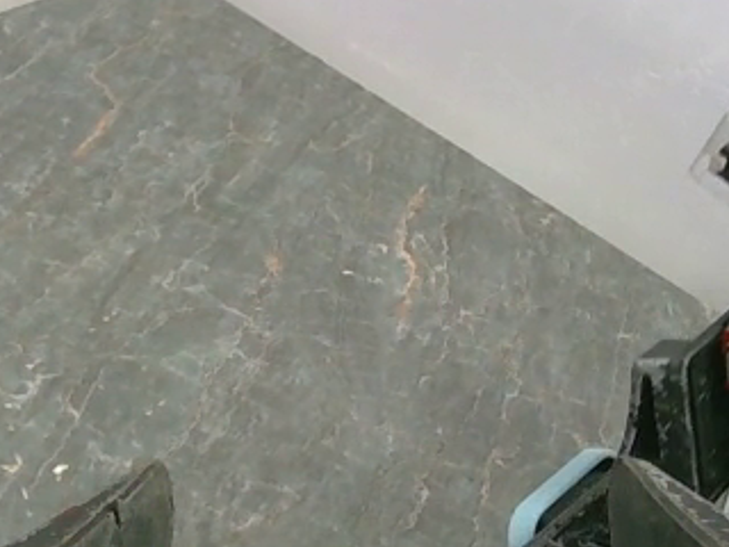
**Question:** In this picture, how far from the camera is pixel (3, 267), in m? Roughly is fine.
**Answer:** 0.58 m

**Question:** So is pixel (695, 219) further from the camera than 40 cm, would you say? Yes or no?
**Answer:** yes

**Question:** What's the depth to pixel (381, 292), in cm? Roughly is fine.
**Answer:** 67 cm

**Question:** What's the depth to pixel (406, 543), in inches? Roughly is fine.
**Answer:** 21 in

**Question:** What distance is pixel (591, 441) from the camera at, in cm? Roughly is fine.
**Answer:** 63 cm

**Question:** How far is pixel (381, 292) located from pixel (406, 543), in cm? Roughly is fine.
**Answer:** 21 cm

